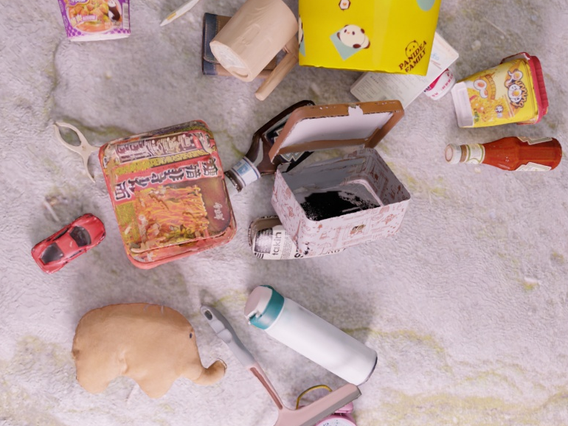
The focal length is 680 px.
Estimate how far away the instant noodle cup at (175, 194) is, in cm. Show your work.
Edges: (151, 130), (187, 255)
Real size ≈ 18.8 cm
Size in pixels = √((187 − 151)² + (255 − 130)²) = 130 px
Depth = focal length × real size / size in pixels = 680 × 18.8 / 130 = 98.3 cm
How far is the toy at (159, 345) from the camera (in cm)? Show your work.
Edges: (73, 361), (225, 362)
Real size ≈ 21.9 cm
Size in pixels = √((225 − 73)² + (362 − 361)²) = 152 px
Depth = focal length × real size / size in pixels = 680 × 21.9 / 152 = 98.0 cm
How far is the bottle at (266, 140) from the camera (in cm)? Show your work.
Edges: (224, 172), (314, 105)
Real size ≈ 17.2 cm
Size in pixels = √((314 − 224)² + (172 − 105)²) = 112 px
Depth = focal length × real size / size in pixels = 680 × 17.2 / 112 = 104.4 cm
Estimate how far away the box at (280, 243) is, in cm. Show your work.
Edges: (250, 247), (344, 248)
Real size ≈ 14.8 cm
Size in pixels = √((344 − 250)² + (248 − 247)²) = 94 px
Depth = focal length × real size / size in pixels = 680 × 14.8 / 94 = 107.1 cm
